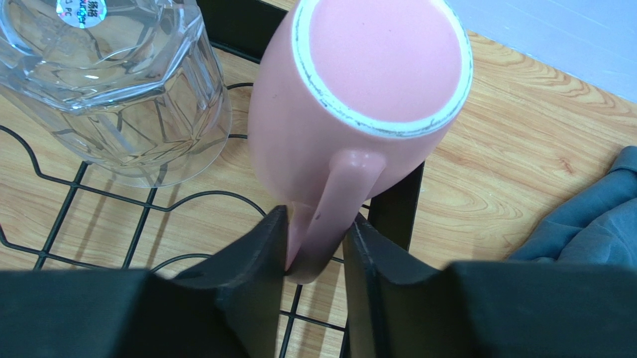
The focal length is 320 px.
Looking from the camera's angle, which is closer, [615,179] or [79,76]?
[79,76]

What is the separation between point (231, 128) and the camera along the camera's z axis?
8.06 inches

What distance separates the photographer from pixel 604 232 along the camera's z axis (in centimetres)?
21.3

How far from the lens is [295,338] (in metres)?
0.194

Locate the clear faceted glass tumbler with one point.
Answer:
(112, 82)

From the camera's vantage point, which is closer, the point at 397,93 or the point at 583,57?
the point at 397,93

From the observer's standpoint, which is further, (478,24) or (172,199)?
(478,24)

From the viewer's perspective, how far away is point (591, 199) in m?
0.248

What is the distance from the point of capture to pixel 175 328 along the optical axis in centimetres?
3.8

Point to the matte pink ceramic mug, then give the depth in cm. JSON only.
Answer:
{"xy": [359, 112], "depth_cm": 8.1}

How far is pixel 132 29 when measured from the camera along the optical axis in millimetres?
97

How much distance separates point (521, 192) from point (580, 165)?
7.0 centimetres

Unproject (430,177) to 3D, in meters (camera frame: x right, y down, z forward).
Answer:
(0.086, 0.000, 0.237)

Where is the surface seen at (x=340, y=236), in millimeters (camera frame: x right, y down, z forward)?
(9, 20, 110)

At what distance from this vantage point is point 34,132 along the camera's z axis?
18.5cm

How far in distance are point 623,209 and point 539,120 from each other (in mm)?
89

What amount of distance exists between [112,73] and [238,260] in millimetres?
68

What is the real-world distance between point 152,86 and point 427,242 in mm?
196

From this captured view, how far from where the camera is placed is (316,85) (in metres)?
0.081
